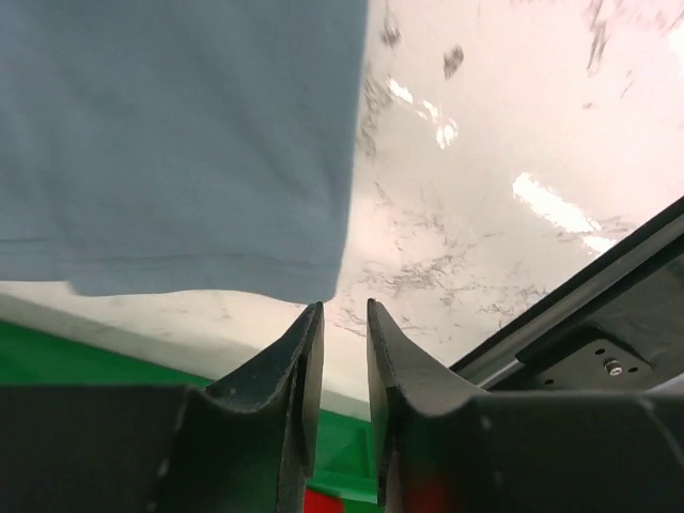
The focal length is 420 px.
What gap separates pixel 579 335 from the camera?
0.877ft

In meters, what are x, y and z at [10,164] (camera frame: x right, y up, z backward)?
(-0.141, 0.039, -0.172)

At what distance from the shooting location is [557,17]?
0.485ft

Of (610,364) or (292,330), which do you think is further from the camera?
(610,364)

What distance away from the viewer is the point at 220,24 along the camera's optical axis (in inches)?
5.63

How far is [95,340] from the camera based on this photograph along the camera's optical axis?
24.8 cm

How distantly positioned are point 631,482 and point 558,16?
16.6 cm

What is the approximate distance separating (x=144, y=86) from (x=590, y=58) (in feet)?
0.553

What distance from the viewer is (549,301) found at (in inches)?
9.87

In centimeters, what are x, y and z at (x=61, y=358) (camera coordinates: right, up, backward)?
(-16.1, -5.6, -23.3)

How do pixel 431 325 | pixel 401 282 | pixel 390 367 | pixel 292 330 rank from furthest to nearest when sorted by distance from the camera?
pixel 431 325 > pixel 401 282 > pixel 292 330 > pixel 390 367

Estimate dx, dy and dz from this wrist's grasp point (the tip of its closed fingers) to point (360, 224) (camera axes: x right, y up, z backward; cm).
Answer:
(0.8, 3.5, -5.5)

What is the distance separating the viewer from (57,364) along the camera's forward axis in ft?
0.748

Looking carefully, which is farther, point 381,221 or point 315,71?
point 381,221

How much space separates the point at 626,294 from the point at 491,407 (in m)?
0.257

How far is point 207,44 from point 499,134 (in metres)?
0.120

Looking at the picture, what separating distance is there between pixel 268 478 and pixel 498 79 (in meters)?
0.158

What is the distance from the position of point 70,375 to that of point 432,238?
0.209 metres

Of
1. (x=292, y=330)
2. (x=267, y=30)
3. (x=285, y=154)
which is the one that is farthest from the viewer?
(x=285, y=154)

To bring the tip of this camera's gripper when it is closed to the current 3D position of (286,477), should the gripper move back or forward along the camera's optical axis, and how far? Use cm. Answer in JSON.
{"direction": "back", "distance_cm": 6.7}

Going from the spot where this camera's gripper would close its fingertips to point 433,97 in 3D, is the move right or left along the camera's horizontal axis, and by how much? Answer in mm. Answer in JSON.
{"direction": "right", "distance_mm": 35}

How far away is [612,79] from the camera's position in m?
0.164

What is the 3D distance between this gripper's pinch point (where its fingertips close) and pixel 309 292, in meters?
0.086

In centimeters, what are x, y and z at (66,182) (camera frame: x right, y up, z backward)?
(-12.2, 3.3, -17.9)

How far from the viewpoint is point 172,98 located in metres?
0.159

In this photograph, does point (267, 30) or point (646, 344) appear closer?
point (267, 30)

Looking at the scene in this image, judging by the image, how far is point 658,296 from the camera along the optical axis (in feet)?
0.813
